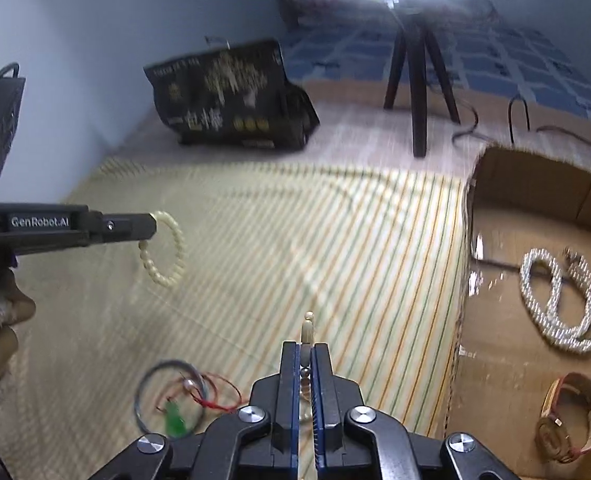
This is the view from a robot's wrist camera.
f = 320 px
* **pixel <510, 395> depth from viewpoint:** 159 mm
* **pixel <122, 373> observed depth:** 238 mm
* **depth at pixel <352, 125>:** 416 mm
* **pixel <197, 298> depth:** 274 mm
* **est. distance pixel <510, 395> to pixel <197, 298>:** 260 mm
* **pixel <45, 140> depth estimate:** 411 mm
